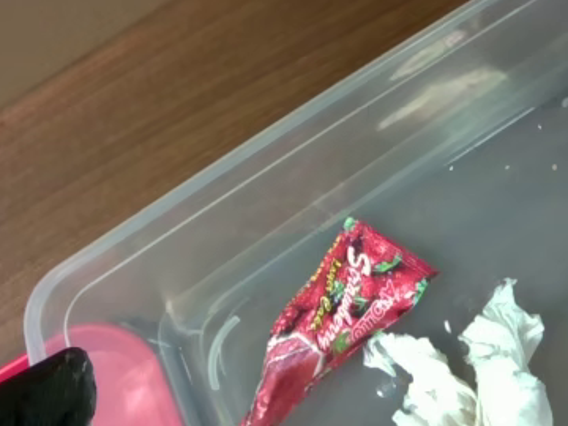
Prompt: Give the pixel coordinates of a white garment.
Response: I can't spot any white garment.

Prompt: Tell me how far into the scene the spot at (440, 344) sits, measured from the camera.
Response: Somewhere near 9.5 inches.

Prompt: Find a red wrapper. Give the pixel, then the depth in inches.
Response: (343, 300), 9.9 inches

Prompt: What's the depth of the spot at (500, 276) in this frame?
Response: About 9.6 inches from the camera.

